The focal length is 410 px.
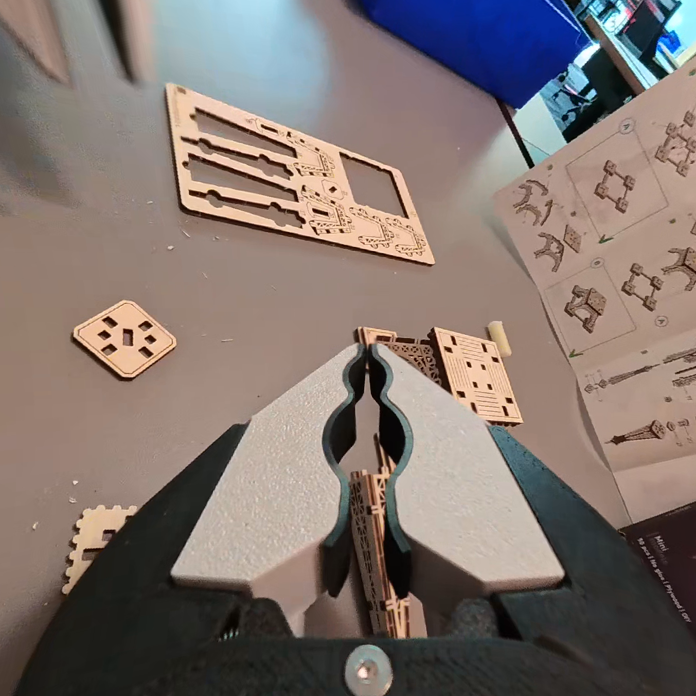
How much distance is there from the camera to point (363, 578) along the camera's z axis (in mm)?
154

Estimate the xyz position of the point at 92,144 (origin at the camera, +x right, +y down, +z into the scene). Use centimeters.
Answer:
(-11.2, -8.9, 20.0)

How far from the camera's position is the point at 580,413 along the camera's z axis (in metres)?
0.301

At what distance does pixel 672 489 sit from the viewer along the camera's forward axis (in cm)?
26.0

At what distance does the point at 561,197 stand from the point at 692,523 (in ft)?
0.833

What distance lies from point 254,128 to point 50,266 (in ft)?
0.494

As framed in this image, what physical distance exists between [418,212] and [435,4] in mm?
281

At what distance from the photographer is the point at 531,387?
0.933ft

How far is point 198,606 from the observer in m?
0.058

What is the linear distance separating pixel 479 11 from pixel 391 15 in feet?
0.316

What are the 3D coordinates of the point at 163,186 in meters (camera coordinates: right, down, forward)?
(-0.085, -0.074, 0.208)

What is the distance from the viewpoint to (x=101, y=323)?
15.7 centimetres

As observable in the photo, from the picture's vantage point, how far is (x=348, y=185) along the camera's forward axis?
0.952 ft

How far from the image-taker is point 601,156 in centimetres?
32.2

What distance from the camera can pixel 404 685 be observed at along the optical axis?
0.147ft

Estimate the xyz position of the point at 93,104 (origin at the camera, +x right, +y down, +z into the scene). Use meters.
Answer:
(-0.117, -0.112, 0.212)
